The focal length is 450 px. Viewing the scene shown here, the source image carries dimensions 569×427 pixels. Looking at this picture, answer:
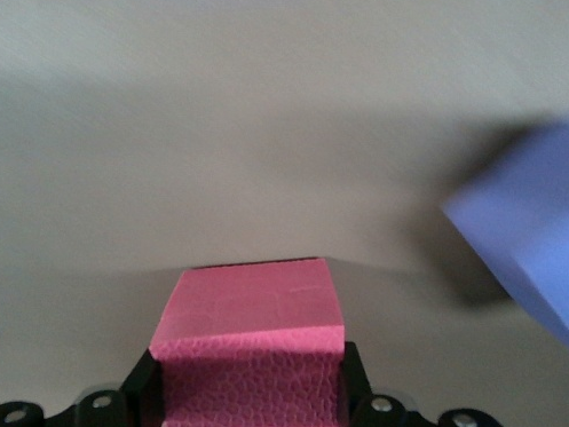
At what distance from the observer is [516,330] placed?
0.205 m

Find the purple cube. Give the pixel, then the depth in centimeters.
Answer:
[564,237], 12.9 centimeters

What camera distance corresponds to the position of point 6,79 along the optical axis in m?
0.171

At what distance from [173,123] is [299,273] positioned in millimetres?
78

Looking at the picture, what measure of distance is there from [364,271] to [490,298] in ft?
0.195

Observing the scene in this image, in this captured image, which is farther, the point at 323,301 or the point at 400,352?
the point at 400,352

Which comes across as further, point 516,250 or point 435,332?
point 435,332

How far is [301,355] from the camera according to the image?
13.6cm

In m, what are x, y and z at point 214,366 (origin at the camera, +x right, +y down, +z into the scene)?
(-0.021, 0.047, 0.135)

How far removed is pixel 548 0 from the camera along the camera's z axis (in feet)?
0.552

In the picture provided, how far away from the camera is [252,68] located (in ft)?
0.566

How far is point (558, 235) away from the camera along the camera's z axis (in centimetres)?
12.9

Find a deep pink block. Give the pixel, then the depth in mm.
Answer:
(249,347), 135 mm

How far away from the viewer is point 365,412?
11.2cm

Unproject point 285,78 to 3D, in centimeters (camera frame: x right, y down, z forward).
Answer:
(0.0, -5.3, 17.4)

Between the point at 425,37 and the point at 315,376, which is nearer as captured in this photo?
the point at 315,376

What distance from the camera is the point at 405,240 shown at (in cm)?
19.2

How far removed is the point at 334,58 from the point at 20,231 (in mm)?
150

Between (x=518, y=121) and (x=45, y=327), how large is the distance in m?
0.223
